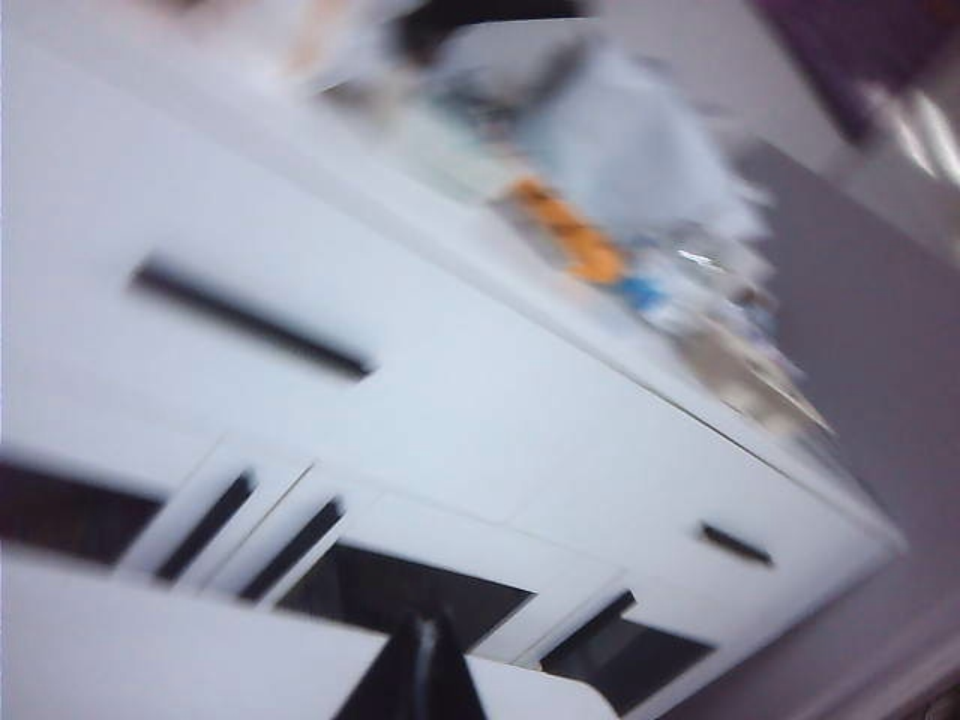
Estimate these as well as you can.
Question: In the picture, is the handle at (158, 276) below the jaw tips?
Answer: No.

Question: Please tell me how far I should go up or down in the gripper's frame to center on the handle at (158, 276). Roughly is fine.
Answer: It's 56 mm down in the gripper's frame.

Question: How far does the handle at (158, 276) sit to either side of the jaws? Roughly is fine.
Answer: Roughly 169 mm left for the handle at (158, 276).

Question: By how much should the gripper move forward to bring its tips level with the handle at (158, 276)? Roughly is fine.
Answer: About 270 mm, forward only.

